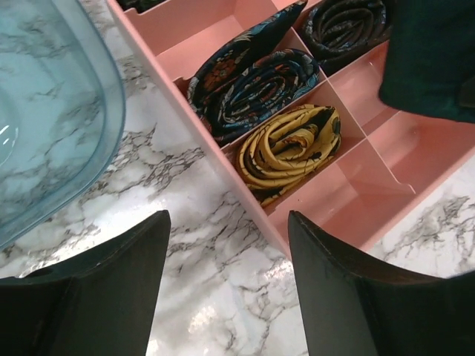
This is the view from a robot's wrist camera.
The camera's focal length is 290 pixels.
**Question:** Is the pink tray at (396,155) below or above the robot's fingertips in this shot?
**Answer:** Above

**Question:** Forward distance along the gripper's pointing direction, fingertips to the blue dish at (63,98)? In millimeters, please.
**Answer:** 145 mm

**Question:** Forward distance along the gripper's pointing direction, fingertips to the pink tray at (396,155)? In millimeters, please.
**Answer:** 147 mm

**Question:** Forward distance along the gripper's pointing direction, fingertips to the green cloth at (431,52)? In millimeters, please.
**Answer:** 58 mm

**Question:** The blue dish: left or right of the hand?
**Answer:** Left

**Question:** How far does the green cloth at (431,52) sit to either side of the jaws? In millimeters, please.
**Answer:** Right by 101 mm

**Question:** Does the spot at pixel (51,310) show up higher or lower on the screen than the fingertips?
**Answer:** Lower

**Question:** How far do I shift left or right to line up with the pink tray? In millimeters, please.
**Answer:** Right by 182 mm

